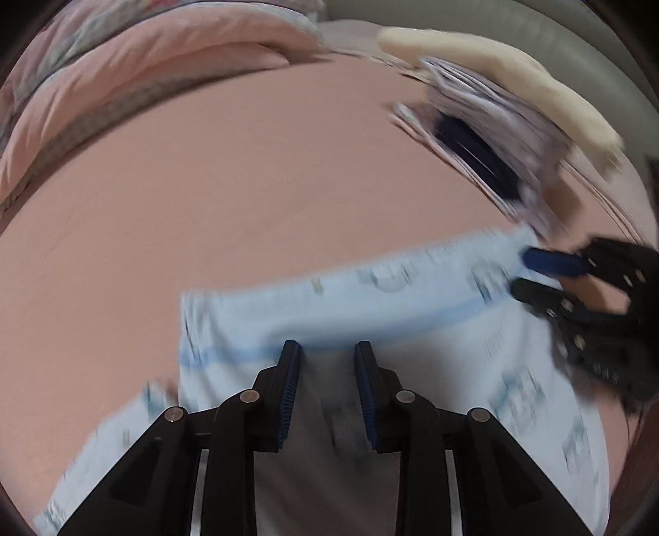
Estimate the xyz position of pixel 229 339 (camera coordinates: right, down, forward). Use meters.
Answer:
(-0.047, 0.029, 0.114)

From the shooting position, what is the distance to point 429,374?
11.0 centimetres

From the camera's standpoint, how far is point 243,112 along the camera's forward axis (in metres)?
0.237

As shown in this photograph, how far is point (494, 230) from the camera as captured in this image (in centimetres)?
15.5

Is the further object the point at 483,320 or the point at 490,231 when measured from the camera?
the point at 490,231

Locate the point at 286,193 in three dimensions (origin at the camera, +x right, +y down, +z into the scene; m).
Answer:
(-0.028, -0.058, 0.163)

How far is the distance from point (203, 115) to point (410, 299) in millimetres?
315

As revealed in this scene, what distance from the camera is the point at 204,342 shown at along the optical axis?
0.368 feet

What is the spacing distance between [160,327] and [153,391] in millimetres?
35

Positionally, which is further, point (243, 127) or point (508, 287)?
point (243, 127)

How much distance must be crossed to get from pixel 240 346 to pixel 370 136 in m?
0.206

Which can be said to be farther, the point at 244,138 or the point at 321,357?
the point at 244,138

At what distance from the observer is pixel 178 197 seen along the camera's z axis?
6.42 inches

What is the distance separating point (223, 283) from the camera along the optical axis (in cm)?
12.8

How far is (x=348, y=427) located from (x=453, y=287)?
3.68 inches

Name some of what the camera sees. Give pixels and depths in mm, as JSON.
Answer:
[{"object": "pink bed", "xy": [213, 198], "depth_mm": 161}, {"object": "pink bedsheet", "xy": [246, 186], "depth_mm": 167}]

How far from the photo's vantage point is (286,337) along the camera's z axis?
11.7cm

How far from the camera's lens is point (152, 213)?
6.12 inches
